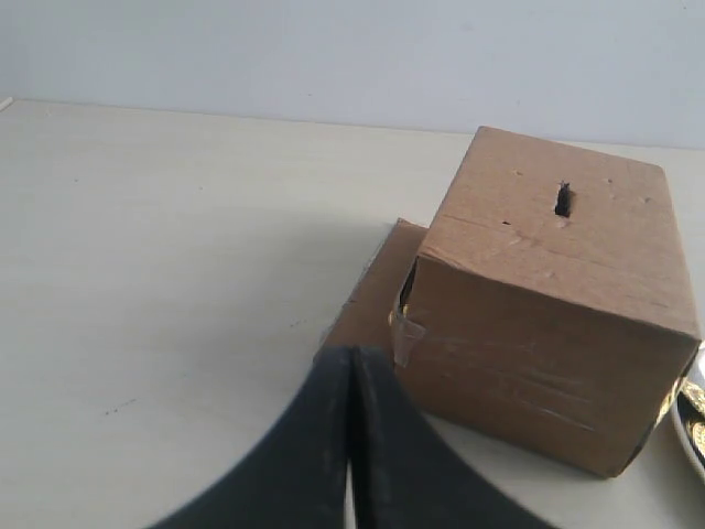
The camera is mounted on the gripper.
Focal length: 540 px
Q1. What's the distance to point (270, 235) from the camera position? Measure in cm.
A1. 45.7

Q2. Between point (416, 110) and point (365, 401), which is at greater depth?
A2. point (416, 110)

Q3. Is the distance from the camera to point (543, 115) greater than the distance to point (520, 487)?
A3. yes

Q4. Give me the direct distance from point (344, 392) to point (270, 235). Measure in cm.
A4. 37.0

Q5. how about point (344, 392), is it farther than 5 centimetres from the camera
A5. yes

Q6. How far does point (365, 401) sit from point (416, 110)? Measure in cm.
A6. 59.5

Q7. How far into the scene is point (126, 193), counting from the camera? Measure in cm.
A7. 49.3

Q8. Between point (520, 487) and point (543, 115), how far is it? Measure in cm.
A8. 48.5

